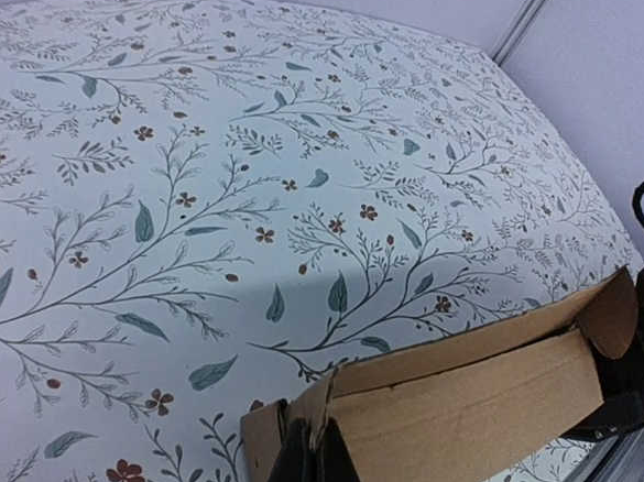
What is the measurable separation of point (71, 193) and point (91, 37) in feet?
0.774

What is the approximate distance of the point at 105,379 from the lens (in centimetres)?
17.3

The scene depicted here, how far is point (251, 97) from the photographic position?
345 millimetres

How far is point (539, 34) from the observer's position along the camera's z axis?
0.660 metres

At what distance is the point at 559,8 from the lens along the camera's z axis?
597 mm

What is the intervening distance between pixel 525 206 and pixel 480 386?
341 millimetres

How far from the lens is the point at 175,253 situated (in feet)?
0.757

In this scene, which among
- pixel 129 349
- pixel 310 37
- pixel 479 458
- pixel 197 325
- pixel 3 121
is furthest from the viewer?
pixel 310 37

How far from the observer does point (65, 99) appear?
26.8 cm

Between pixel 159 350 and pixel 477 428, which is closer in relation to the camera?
pixel 477 428

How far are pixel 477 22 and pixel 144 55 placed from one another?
682 mm

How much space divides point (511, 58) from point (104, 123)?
2.822 feet

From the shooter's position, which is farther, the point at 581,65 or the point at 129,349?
the point at 581,65

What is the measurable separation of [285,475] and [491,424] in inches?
4.31

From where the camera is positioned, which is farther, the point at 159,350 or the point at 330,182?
the point at 330,182

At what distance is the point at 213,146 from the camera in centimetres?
29.2

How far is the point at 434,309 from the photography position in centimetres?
27.6

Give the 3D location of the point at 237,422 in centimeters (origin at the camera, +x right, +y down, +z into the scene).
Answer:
(-4.6, 10.0, 18.8)

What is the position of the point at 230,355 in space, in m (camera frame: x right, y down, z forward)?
(-0.053, 0.067, 0.207)

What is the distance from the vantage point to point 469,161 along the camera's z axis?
1.362ft

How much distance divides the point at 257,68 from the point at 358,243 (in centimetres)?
23.2

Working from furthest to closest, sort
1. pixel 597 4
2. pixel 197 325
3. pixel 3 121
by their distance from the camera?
pixel 597 4 > pixel 3 121 > pixel 197 325

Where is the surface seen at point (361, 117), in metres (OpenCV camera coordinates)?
(0.043, -0.132, 0.386)
